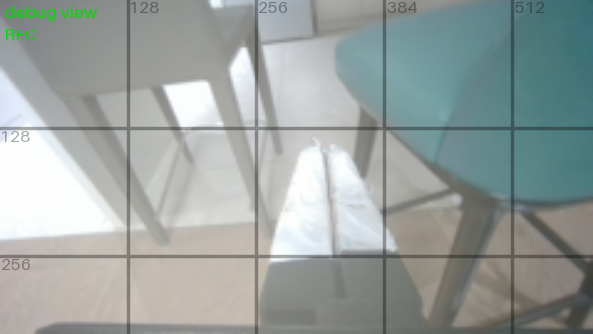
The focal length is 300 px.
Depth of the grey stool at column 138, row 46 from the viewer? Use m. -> From where the picture was taken, the grey stool at column 138, row 46 is about 0.565 meters away.
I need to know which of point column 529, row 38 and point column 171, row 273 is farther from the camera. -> Between point column 171, row 273 and point column 529, row 38, the one that lies farther from the camera is point column 171, row 273.
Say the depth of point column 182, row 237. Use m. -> Point column 182, row 237 is at a depth of 1.002 meters.
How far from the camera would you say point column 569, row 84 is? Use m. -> The scene depth at point column 569, row 84 is 0.195 meters.
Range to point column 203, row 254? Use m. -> From the lens, point column 203, row 254 is about 0.943 meters away.
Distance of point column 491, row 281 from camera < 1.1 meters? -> yes
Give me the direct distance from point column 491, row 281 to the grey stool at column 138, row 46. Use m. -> The distance of point column 491, row 281 from the grey stool at column 138, row 46 is about 0.980 meters.
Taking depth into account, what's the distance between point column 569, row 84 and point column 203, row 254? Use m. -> Taking depth into account, point column 569, row 84 and point column 203, row 254 are 0.941 meters apart.
